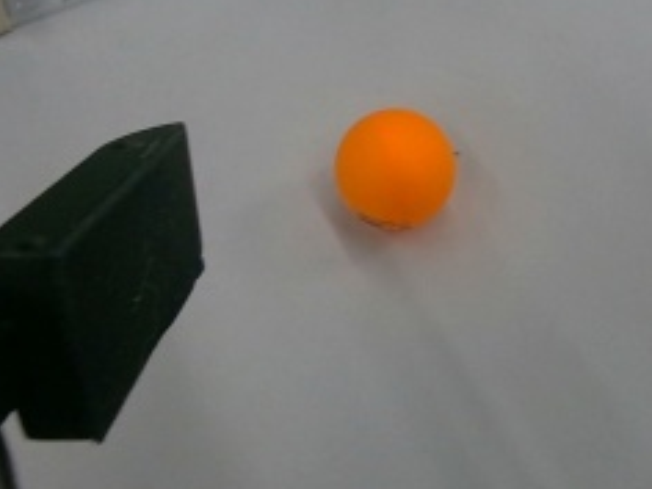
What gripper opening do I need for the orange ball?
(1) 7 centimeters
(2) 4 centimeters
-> (2)
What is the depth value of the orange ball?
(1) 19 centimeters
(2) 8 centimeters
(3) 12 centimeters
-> (1)
